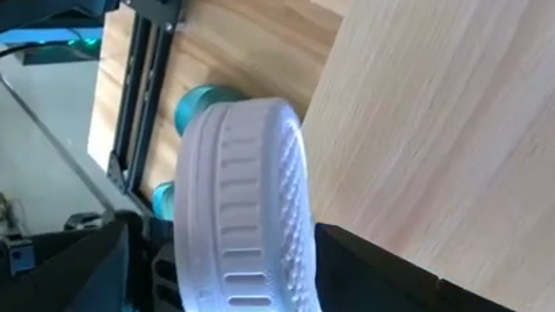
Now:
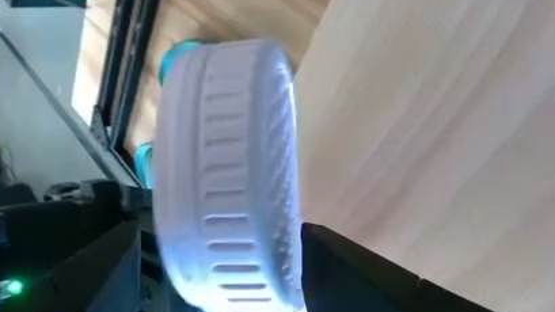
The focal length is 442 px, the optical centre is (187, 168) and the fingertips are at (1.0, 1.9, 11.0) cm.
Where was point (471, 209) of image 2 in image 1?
[489, 215]
